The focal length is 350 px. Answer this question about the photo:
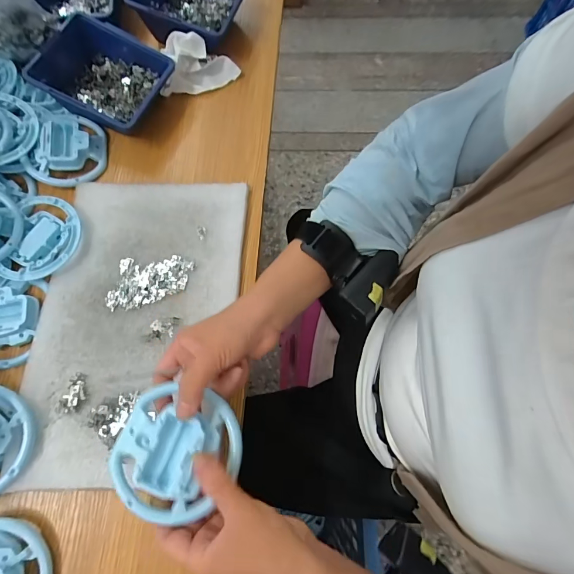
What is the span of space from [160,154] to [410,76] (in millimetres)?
1242

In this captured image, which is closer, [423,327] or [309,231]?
[423,327]

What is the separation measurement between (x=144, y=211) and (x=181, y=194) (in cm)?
4.9

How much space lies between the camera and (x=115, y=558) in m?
0.322

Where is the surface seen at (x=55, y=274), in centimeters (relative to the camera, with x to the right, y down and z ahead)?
(-26.0, -1.4, 39.2)

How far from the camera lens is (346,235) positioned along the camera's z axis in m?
0.311

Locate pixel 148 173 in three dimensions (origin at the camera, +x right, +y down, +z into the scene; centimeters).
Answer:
(-18.2, -14.9, 45.9)

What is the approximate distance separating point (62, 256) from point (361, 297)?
1.080 ft

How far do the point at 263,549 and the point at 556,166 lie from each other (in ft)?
0.959

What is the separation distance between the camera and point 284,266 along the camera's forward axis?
308 mm

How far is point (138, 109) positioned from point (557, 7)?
5.775ft

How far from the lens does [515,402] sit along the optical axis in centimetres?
18.5

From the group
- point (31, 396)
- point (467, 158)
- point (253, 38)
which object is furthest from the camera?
point (253, 38)

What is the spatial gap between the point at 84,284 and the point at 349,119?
1.182m

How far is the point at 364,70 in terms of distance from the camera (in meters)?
1.332

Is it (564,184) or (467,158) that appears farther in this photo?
(467,158)

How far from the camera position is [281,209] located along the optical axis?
3.983 ft

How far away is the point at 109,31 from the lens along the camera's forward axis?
0.442 m

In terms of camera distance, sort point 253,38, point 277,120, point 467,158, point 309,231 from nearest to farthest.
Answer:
point 467,158, point 309,231, point 253,38, point 277,120

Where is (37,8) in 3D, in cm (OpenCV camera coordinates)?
(-31.4, -35.0, 43.9)

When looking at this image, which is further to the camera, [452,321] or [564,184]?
[452,321]

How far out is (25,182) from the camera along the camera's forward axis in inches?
17.18

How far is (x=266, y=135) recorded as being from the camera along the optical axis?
48.3 centimetres
